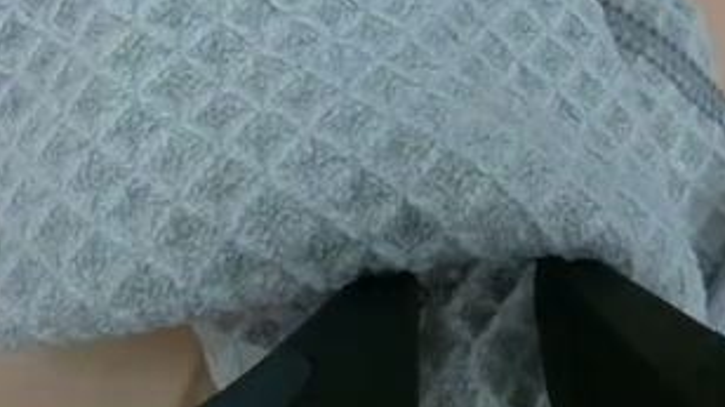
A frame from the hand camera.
Please tell me the depth of the surface at (363, 15) as seen from the camera.
That's 9.8cm.

Estimate depth: the surface at (672, 161).
It's roughly 12.8cm from the lens.

How much distance separates the camera from the surface at (184, 194)?
Estimated at 9.3cm.

depth from camera for the surface at (561, 184)
About 9.6cm from the camera.

How far does the surface at (632, 151) lie from the point of view of this shot?
10.6cm or so.

